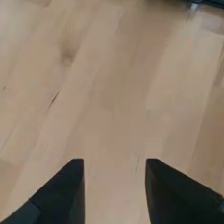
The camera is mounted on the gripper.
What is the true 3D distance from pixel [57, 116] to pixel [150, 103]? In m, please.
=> ~0.157 m
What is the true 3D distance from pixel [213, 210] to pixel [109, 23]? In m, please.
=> ~0.563 m
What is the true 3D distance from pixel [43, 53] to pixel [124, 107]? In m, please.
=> ~0.179 m
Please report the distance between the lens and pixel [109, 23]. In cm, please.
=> Around 59.9 cm.
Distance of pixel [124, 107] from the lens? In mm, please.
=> 527 mm or so.
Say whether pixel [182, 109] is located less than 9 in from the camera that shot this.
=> no
